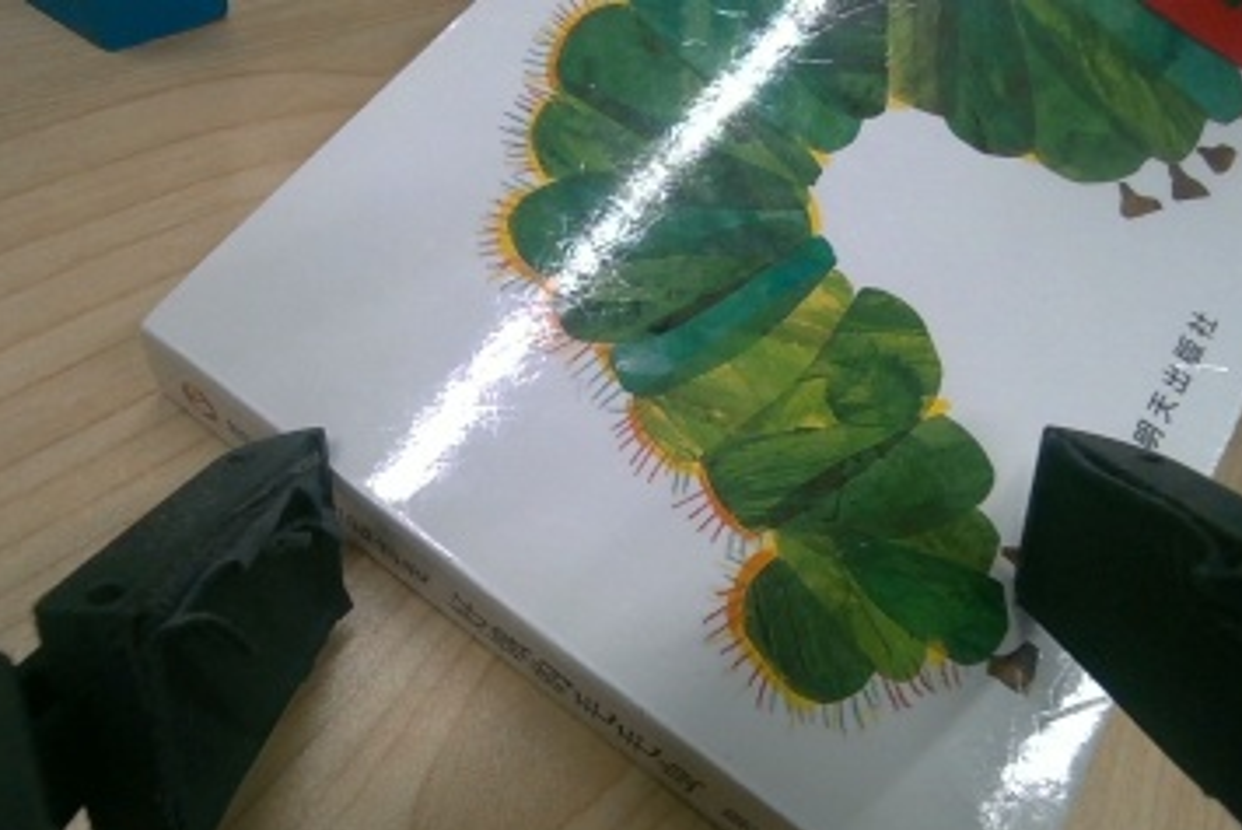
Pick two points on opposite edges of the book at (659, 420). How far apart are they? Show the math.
Real size ≈ 14.8 cm
Opposite edges: (204, 420), (1236, 420)
Size in the image = 1236 − 204 = 1032 px
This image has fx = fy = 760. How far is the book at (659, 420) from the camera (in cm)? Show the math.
Distance = focal length × real size / size in the image = 760 × 14.8 / 1032 = 10.9 cm
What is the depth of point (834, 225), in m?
0.12
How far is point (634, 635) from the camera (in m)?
0.10
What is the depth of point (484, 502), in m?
0.10
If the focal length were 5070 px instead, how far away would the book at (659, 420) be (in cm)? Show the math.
Distance = focal length × real size / size in the image = 5070 × 14.8 / 1032 = 72.7 cm
